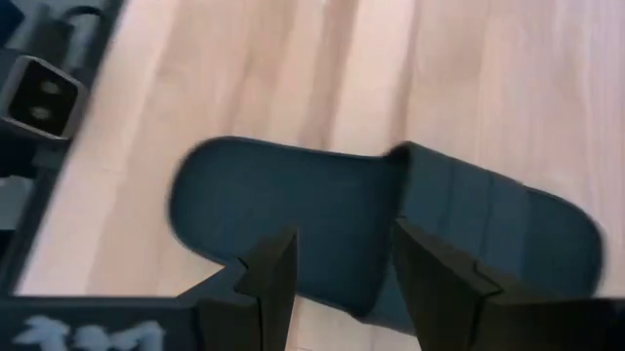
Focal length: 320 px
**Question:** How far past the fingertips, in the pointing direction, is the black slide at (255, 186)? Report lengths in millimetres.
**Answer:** About 78 millimetres

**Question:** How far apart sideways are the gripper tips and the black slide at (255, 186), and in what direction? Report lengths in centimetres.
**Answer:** 4.6 centimetres left

